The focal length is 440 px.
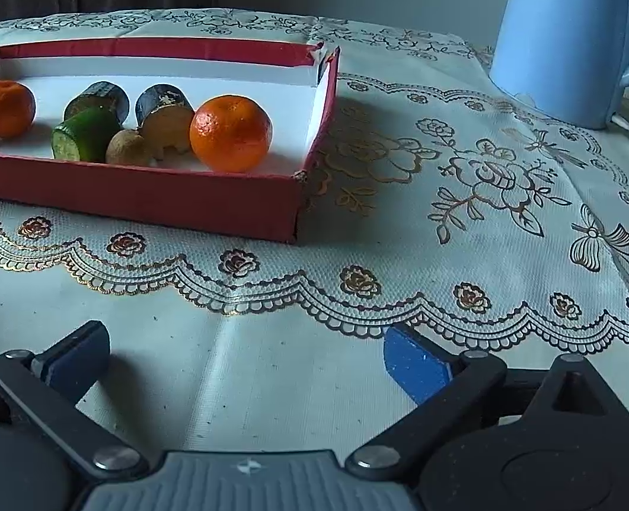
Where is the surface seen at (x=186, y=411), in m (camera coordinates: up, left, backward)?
(-0.052, 0.040, -0.135)

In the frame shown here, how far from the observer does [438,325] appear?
178 mm

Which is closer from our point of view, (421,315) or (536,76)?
(421,315)

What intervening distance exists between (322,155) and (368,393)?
16.0 centimetres

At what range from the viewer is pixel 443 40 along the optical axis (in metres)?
0.526

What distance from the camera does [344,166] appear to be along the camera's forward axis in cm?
25.7

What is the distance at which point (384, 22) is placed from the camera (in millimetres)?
1021

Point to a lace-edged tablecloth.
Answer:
(459, 207)

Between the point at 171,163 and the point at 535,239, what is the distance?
209 mm

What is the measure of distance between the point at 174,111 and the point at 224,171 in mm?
45

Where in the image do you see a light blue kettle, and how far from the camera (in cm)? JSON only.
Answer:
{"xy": [572, 11], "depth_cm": 32.3}

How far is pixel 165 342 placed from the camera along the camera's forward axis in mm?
154

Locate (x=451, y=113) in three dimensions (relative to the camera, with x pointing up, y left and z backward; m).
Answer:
(0.114, -0.116, -0.343)

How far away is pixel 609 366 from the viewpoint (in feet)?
0.545

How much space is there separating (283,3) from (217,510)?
128.5 cm

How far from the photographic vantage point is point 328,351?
0.530 ft

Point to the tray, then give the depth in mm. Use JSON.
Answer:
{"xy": [109, 192], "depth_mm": 184}

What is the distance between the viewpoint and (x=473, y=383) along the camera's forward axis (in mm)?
84

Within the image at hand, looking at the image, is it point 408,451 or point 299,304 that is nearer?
point 408,451

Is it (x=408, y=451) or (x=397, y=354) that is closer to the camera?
(x=408, y=451)
